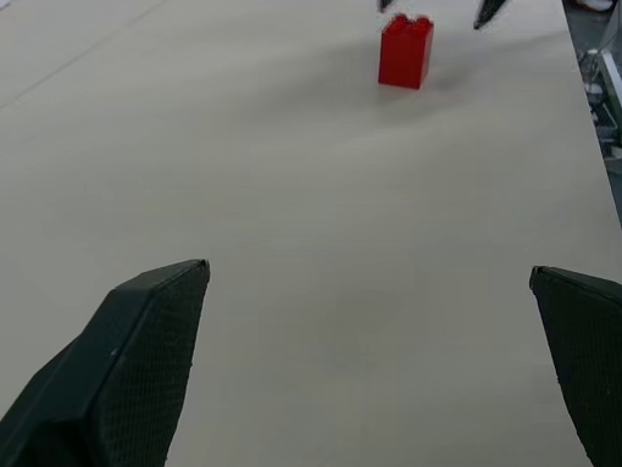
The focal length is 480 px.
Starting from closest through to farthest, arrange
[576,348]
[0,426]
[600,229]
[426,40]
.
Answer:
[0,426], [576,348], [600,229], [426,40]

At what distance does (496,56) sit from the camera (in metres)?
0.37

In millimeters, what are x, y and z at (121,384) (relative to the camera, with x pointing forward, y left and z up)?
(62, 24, -20)

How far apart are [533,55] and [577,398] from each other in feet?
1.16

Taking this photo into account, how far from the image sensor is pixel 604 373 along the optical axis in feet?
0.23

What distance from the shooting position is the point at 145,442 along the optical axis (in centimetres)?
6.8

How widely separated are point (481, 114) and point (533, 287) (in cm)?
23.4

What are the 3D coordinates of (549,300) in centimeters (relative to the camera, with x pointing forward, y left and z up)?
(9.1, -4.7, -1.3)

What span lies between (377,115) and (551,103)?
0.12 m

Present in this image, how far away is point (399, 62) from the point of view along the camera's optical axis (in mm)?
335

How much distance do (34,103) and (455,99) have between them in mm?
303

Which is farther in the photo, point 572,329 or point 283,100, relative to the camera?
point 283,100

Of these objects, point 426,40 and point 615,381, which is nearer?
point 615,381

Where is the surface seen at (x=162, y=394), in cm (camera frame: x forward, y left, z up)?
(7.4, 2.3, -2.5)

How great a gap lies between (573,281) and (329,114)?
25.7cm

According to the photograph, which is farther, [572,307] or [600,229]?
[600,229]

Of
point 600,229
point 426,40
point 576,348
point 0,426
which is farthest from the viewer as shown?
point 426,40

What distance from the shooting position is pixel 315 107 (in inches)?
12.95

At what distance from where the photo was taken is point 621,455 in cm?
6.7

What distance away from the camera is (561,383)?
8.7 cm

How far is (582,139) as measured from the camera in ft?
0.92

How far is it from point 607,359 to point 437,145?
22.7 centimetres

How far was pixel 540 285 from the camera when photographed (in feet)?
0.32
